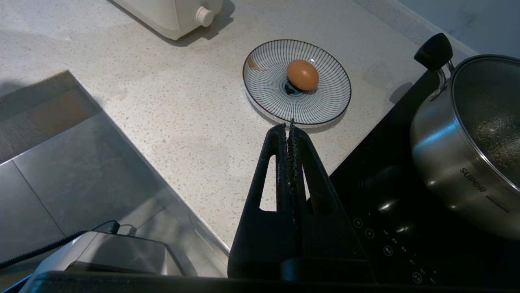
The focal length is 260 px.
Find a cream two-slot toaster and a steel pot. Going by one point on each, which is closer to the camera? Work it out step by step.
Cream two-slot toaster: at (170, 16), depth ≈ 41.0 cm
Steel pot: at (471, 143), depth ≈ 30.0 cm
Compare the depths: 30.0 < 41.0
Answer: steel pot
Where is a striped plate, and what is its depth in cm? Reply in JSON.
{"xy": [267, 69], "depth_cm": 46.0}
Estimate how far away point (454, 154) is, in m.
0.322
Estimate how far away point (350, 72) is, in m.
0.502
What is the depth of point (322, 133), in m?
0.424
